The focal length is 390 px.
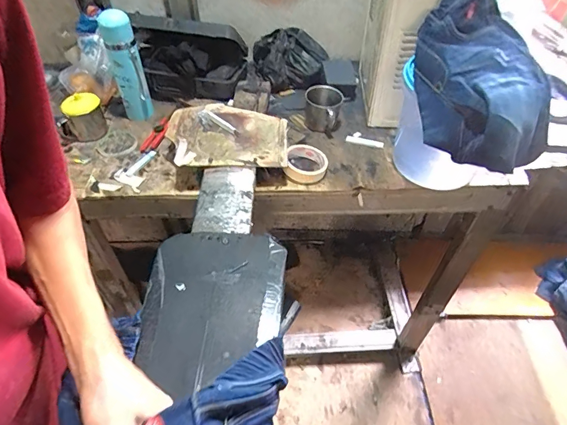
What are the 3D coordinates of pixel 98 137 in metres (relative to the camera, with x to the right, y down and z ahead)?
(-0.425, -0.173, 0.898)

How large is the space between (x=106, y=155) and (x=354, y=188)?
0.53m

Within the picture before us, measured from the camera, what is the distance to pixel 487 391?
1339 millimetres

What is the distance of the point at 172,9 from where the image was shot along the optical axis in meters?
1.07

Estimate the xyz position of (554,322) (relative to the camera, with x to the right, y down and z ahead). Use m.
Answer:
(1.045, 0.423, 1.509)

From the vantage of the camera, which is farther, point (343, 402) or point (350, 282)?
point (350, 282)

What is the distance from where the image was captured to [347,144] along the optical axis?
88.2 cm

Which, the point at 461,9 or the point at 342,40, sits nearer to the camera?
the point at 461,9

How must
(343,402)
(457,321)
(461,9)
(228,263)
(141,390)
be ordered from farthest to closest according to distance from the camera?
(457,321) → (343,402) → (461,9) → (228,263) → (141,390)

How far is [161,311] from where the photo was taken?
0.55 meters

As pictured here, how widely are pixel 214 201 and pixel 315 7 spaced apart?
0.70m

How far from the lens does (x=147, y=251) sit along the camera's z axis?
1.68 meters

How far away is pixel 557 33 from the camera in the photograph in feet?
5.48

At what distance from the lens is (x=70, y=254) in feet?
1.27

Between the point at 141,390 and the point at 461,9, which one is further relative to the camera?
the point at 461,9

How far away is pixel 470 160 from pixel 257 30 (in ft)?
2.44

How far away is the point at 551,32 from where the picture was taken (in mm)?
1681

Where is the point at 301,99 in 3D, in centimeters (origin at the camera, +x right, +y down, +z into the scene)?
(4.6, -28.1, 97.4)

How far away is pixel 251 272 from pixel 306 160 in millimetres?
332

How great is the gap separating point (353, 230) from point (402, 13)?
3.498 ft

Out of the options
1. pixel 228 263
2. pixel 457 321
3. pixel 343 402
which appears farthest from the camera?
pixel 457 321

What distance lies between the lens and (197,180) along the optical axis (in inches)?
30.87

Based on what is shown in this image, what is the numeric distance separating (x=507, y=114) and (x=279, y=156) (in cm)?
38.0
